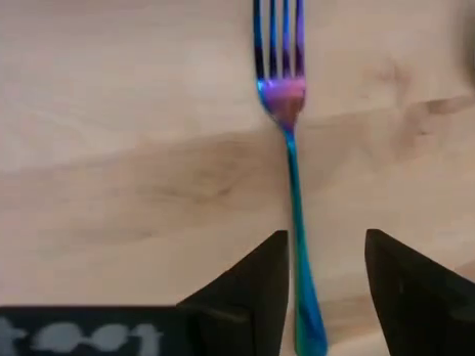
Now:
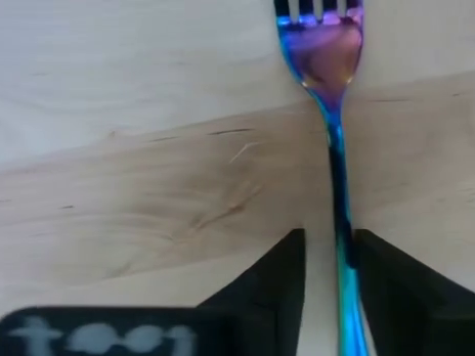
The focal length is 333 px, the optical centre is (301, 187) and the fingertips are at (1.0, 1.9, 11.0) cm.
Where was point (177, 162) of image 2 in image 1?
[187, 161]
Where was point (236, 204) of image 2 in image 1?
[224, 188]
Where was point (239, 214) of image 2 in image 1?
[226, 195]
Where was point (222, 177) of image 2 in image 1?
[214, 171]
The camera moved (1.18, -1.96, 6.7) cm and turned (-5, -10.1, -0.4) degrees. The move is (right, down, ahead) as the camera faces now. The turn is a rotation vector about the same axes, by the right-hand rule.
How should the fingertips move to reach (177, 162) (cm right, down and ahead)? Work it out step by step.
Same point in image 1: (187, 161)
Lens distortion: small
Without the rotation = (187, 161) rotated by (5, 10.1, 0.4) degrees = (249, 133)
Parallax in x = 249 - 177 = 72 px
Pixels from centre = 249 - 301 = -52 px
Depth = (focal length × move right - pixels from centre × move ahead) / parallax = (333 × 1.18 - (-52) × 6.7) / 72 = (392.94 - (-348.4)) / 72 = 741.34 / 72 = 10.3 cm
Right of the camera = (x - centre x) × depth / focal length = (177 - 301) × 10.3 / 333 = -3.8 cm
Down from the camera = (y - centre y) × depth / focal length = (162 - 187) × 10.3 / 333 = -0.8 cm
Offset = (right, down, depth) - fingertips = (-3.8, -0.8, 10.3) - (1.0, 1.9, 11.0) = (-4.8, -2.7, -0.7) cm
Would the fingertips close on that exact spot? no
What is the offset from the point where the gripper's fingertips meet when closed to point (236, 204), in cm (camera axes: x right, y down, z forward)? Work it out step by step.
Same point in image 1: (224, 188)
Lens distortion: small
Without the rotation = (224, 188) rotated by (5, 10.1, 0.4) degrees = (284, 159)
Parallax in x = 284 - 236 = 48 px
Pixels from centre = 284 - 301 = -17 px
Depth = (focal length × move right - pixels from centre × move ahead) / parallax = (333 × 1.18 - (-17) × 6.7) / 48 = (392.94 - (-113.9)) / 48 = 506.84 / 48 = 10.6 cm
Right of the camera = (x - centre x) × depth / focal length = (236 - 301) × 10.6 / 333 = -2.1 cm
Down from the camera = (y - centre y) × depth / focal length = (204 - 187) × 10.6 / 333 = 0.5 cm
Offset = (right, down, depth) - fingertips = (-2.1, 0.5, 10.6) - (1.0, 1.9, 11.0) = (-3.1, -1.4, -0.4) cm
Would the fingertips close on that exact spot? maybe
